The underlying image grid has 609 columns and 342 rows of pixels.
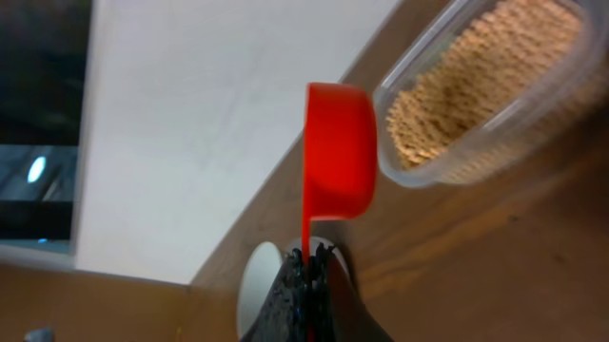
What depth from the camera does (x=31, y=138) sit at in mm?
826

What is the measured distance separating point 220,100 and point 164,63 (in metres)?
0.104

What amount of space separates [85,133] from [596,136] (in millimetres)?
712

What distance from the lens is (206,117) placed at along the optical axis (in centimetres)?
56.4

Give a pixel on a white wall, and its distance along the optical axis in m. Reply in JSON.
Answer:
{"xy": [210, 104], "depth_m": 0.546}

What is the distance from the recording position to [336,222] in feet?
1.344

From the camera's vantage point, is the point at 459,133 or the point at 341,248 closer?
the point at 459,133

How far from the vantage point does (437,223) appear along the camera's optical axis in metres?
0.273

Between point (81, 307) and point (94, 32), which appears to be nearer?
point (94, 32)

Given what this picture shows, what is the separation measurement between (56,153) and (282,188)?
0.509 metres

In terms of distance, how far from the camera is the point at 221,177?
2.253 feet

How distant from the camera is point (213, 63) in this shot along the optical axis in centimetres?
48.9

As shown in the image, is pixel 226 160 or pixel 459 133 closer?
pixel 459 133

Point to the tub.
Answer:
[476,162]

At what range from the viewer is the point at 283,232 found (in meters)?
0.543

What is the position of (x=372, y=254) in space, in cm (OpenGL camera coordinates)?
(7.6, -9.1, -33.2)

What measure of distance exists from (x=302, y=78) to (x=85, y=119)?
0.405m

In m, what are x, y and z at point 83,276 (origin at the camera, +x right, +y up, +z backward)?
(-0.680, -0.336, -0.953)

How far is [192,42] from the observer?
18.25 inches

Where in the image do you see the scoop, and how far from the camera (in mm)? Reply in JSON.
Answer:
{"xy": [339, 151], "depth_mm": 100}
